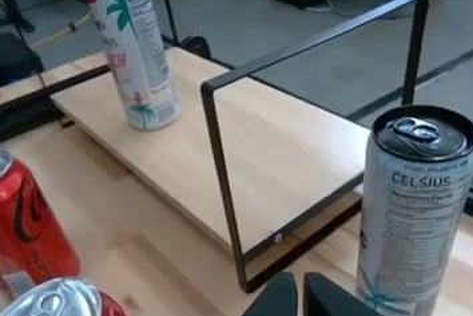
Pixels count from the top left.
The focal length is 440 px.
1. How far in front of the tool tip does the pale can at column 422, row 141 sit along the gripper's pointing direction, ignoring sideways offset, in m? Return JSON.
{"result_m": 0.125}
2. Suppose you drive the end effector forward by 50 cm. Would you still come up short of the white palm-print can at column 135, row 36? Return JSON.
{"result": false}
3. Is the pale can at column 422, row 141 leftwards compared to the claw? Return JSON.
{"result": false}
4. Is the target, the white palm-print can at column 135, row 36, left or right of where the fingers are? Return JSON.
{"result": "left"}
